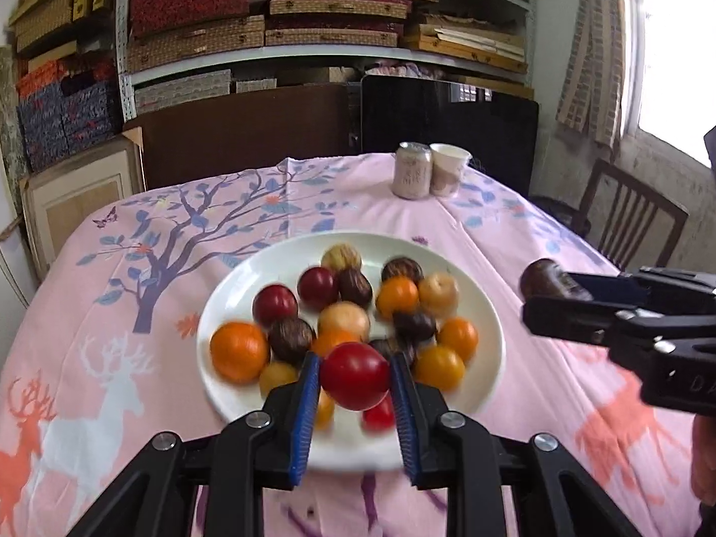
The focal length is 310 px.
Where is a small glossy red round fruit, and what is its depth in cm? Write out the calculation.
Position in the image: (353, 373)
Endpoints: (330, 353), (381, 399)
Apparent size = sqrt((381 - 330)^2 + (399 - 353)^2) = 69 px
Physical size ≈ 2.9 cm
Distance from the camera = focal length * physical size / apparent size = 310 * 2.9 / 69 = 13.0 cm
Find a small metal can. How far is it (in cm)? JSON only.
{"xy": [413, 158], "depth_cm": 47.5}
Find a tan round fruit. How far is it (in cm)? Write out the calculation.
Position in the image: (342, 315)
Endpoints: (319, 318), (369, 322)
Apparent size = sqrt((369 - 319)^2 + (322 - 318)^2) = 50 px
Physical size ≈ 4.1 cm
Distance from the camera = focal length * physical size / apparent size = 310 * 4.1 / 50 = 25.4 cm
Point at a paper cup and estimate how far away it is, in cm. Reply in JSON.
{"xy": [449, 158], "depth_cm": 47.9}
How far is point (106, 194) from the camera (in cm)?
87.4
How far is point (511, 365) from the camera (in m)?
0.255
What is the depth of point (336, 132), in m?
1.142
